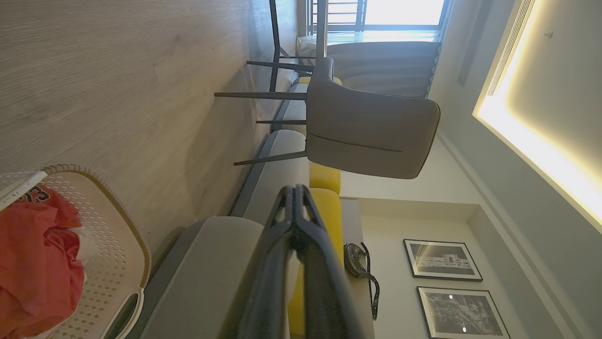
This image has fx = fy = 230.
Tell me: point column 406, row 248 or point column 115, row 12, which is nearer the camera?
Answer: Point column 115, row 12
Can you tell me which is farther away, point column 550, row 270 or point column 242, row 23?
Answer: Point column 550, row 270
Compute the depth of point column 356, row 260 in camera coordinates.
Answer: 2.17 metres
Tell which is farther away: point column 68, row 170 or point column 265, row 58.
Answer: Point column 265, row 58
